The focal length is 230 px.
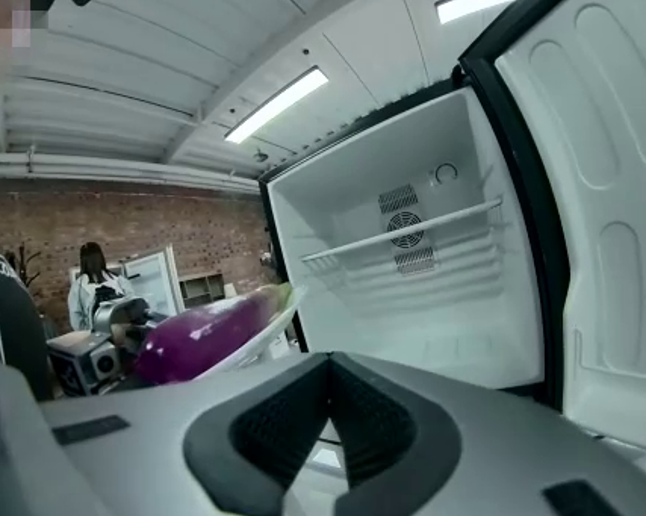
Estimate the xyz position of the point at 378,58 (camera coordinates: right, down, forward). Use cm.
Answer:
(56.5, -208.6, 186.2)

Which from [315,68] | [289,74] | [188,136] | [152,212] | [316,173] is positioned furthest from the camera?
[152,212]

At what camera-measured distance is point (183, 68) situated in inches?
57.19

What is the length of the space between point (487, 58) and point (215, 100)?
97.34 inches

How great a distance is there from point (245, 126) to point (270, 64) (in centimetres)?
67.3

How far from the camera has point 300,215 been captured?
1.595 feet

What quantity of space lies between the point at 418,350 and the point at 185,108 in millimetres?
2836

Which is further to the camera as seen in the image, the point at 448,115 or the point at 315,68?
the point at 315,68

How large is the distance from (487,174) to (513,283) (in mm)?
188

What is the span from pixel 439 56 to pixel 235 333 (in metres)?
3.217

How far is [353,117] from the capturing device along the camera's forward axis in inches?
116.49

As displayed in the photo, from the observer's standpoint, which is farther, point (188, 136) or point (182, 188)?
point (182, 188)

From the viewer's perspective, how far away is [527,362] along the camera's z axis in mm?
255

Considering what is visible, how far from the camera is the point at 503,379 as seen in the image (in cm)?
26.4

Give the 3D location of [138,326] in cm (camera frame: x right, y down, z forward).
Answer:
(-21.0, 7.9, 21.8)

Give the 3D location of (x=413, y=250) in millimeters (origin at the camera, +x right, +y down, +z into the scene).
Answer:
(209, -16, 502)

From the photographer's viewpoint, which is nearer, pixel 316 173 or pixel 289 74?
pixel 316 173

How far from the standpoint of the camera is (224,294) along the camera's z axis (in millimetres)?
2955

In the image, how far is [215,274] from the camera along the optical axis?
3.015 metres

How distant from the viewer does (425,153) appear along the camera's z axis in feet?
1.297

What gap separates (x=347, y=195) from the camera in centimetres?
54.5

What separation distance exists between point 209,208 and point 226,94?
5.933 feet

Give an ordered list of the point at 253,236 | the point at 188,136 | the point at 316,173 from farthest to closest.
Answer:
the point at 253,236 → the point at 188,136 → the point at 316,173
